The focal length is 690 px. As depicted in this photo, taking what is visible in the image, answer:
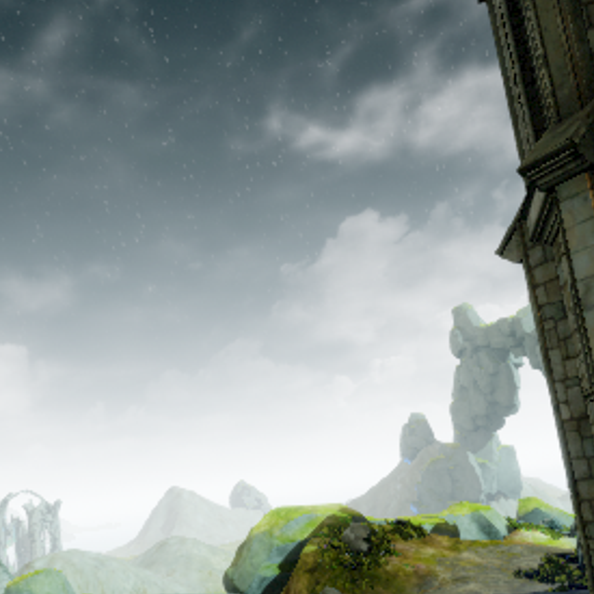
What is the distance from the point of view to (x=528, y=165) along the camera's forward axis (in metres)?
11.3

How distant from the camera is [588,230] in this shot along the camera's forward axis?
10.9 m

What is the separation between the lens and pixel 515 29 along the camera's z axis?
15.4 metres

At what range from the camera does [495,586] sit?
23746mm

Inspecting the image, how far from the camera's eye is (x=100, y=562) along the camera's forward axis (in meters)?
62.1

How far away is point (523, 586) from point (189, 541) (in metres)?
55.8

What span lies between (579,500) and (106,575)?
57518mm

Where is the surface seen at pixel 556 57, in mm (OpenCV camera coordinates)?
(3728, -3471, 11962)

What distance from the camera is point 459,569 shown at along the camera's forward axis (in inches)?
1024

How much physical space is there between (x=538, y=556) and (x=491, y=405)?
5640cm

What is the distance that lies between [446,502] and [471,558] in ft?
178

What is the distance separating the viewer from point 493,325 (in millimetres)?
82216

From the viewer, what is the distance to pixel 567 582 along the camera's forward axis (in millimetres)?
24467

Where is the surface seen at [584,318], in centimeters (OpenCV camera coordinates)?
(402, 44, 1101)

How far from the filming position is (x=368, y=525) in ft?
95.2

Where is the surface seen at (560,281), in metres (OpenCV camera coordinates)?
(4.75, -0.12, 14.25)
